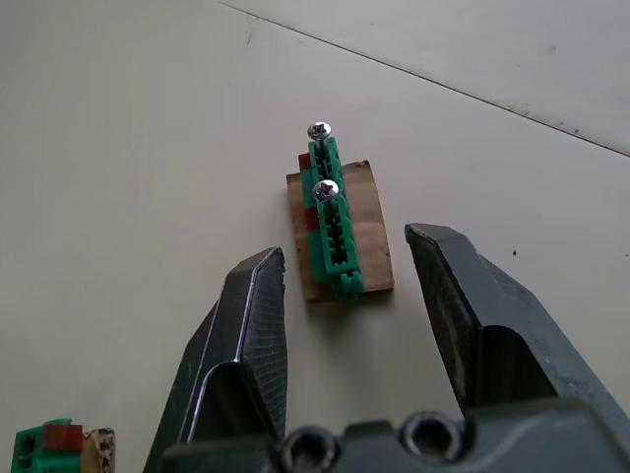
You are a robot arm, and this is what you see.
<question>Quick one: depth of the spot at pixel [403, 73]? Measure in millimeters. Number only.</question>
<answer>142</answer>
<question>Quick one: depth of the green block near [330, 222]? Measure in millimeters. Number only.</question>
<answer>98</answer>
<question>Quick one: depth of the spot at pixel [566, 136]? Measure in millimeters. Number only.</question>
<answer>117</answer>
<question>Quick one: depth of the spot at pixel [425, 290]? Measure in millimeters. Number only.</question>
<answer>87</answer>
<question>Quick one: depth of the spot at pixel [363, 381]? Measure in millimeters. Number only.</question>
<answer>99</answer>
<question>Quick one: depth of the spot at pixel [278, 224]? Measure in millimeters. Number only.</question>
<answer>127</answer>
